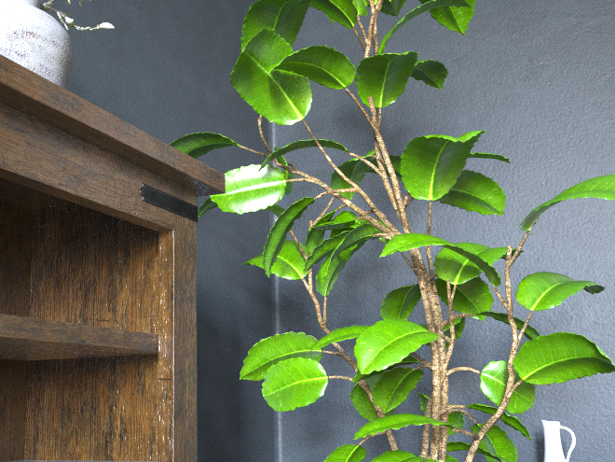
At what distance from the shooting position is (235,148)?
2838 millimetres

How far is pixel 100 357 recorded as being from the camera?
63.4 inches

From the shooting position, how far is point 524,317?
2694 mm

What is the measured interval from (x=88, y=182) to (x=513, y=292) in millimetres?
1774

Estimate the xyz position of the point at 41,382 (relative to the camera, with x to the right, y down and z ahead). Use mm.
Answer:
(-541, 307, 1651)

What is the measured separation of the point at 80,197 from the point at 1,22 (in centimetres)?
30

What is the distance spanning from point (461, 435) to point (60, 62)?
1.88 meters

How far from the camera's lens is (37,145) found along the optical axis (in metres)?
1.19

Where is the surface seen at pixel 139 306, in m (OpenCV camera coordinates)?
(-0.33, 0.15, 1.60)

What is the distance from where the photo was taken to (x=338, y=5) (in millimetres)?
1937

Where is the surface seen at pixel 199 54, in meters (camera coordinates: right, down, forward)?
(-0.35, -0.57, 2.66)

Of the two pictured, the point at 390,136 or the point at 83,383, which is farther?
the point at 390,136

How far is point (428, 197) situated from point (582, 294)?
1.10 m

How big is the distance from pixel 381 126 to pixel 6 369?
175 centimetres

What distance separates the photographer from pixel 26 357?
1.58 m

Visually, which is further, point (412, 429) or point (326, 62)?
point (412, 429)

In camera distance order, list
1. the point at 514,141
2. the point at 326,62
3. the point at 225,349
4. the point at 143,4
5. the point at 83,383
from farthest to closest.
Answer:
the point at 514,141 → the point at 225,349 → the point at 143,4 → the point at 326,62 → the point at 83,383

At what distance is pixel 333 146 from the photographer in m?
1.86

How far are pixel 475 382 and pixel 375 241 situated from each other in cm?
59

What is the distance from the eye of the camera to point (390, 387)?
5.88 ft

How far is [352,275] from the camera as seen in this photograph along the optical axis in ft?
9.61

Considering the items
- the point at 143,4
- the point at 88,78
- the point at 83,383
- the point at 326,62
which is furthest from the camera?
the point at 143,4

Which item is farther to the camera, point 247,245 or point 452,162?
point 247,245
